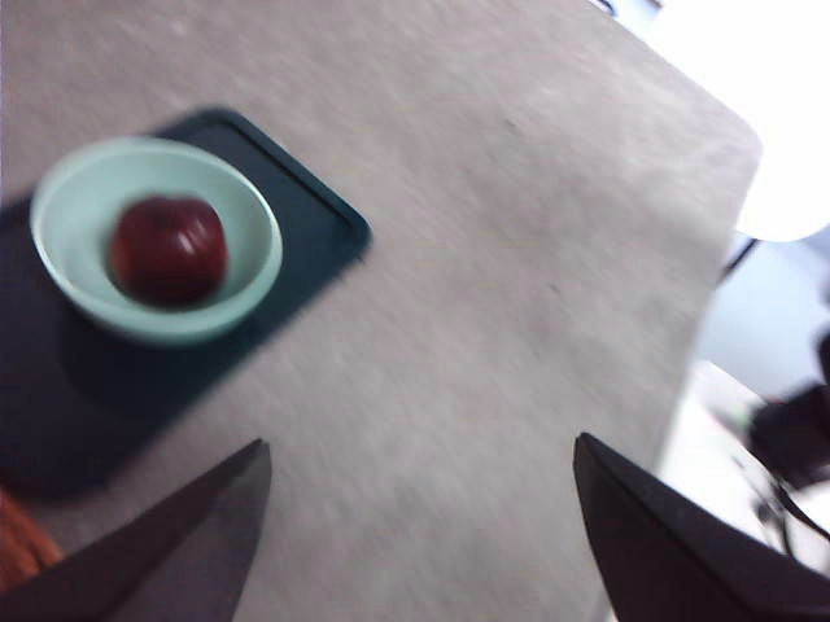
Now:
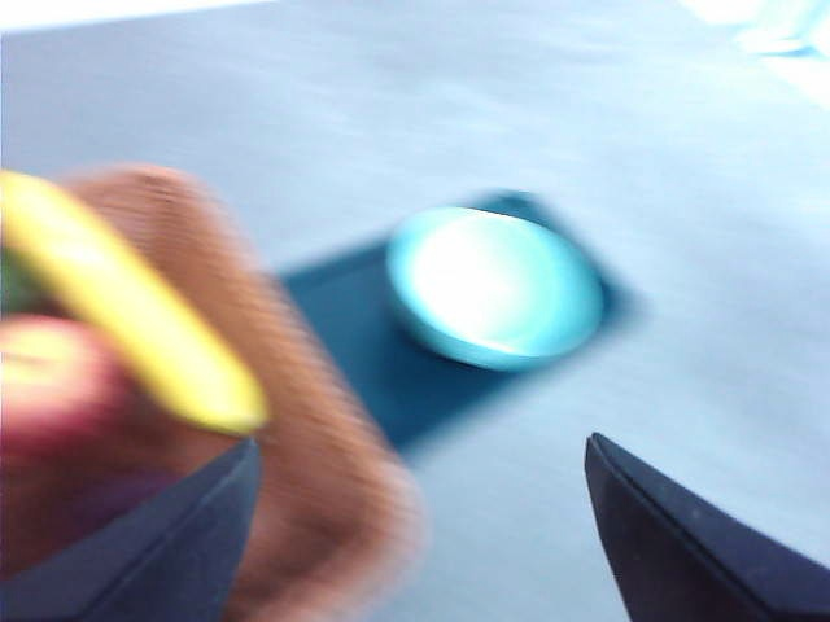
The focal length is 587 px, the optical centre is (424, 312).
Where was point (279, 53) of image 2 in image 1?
out of view
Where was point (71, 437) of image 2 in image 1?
out of view
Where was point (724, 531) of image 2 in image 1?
on the gripper
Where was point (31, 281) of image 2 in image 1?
out of view
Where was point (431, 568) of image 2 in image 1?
hidden
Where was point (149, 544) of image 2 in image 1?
on the gripper
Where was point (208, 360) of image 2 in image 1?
out of view
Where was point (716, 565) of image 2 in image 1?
on the gripper
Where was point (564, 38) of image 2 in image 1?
out of view
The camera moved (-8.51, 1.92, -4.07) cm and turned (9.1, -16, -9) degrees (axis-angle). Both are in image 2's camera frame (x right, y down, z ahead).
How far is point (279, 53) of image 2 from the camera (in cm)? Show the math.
Same point in image 1: out of view, so can't triangulate
Depth by eye ≈ 59.2 cm
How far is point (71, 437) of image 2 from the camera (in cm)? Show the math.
Same point in image 1: out of view, so can't triangulate
Depth by eye ≈ 28.2 cm
